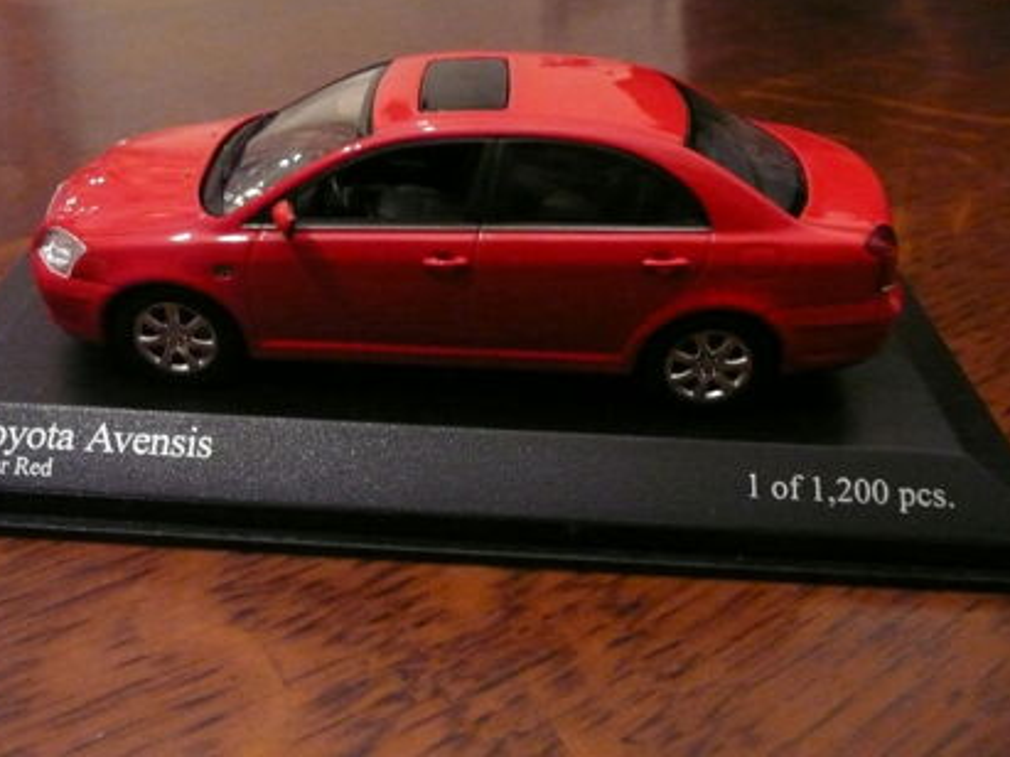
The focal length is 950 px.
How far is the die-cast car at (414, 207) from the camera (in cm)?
12.3
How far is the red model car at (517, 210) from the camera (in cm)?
12.3
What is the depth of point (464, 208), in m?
0.106
